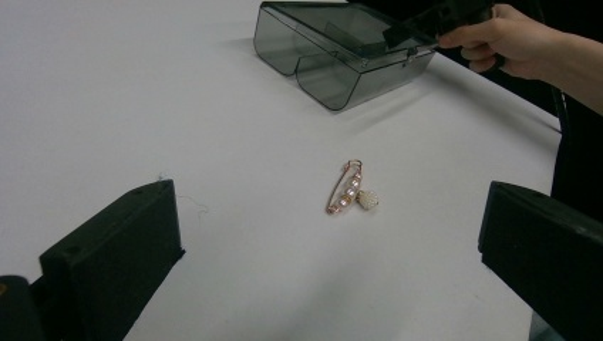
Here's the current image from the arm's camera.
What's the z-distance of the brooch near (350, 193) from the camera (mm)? 201 mm.
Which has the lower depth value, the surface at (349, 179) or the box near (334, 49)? The surface at (349, 179).
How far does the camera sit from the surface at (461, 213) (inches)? 9.1 in.
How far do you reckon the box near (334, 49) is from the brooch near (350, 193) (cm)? 12.8 cm.
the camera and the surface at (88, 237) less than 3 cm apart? No.
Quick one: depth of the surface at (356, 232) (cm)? 18.6 cm.
